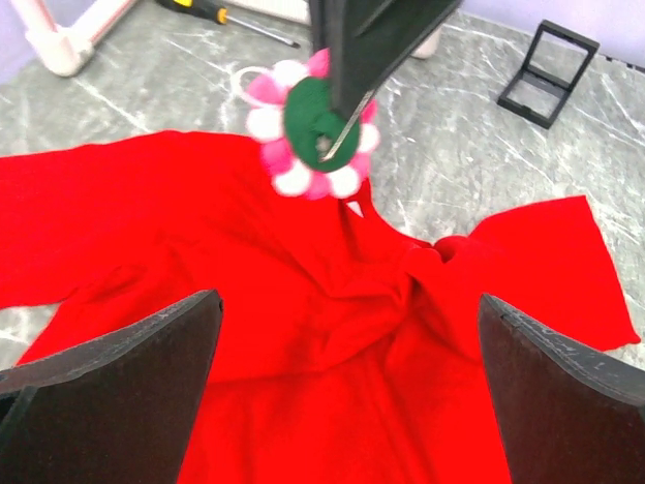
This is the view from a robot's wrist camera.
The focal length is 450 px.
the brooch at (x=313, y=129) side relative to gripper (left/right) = Left.
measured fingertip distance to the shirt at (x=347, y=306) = 223 millimetres.
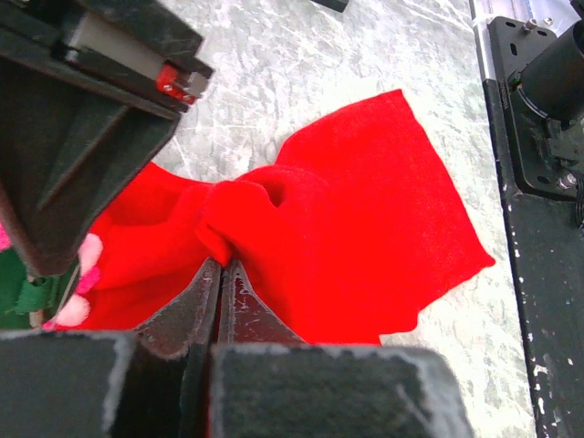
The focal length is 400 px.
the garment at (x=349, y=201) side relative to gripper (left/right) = Right.
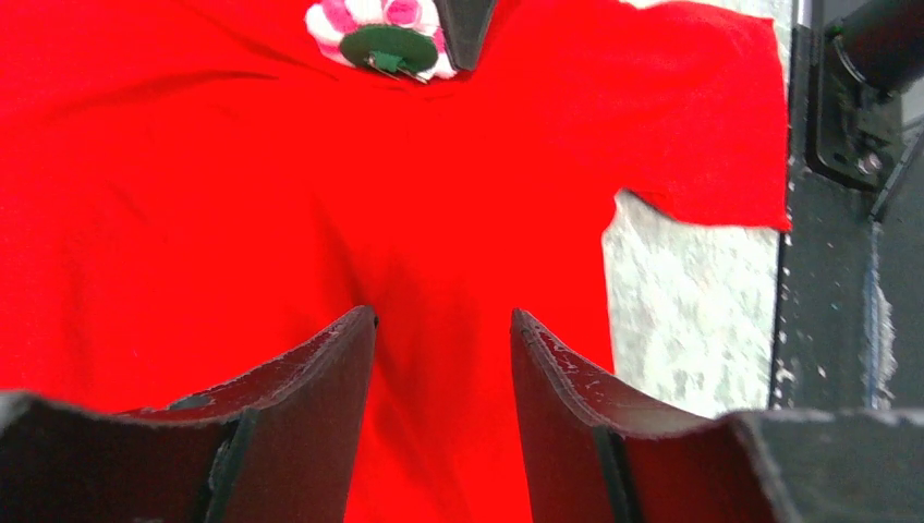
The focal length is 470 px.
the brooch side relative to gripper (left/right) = Left.
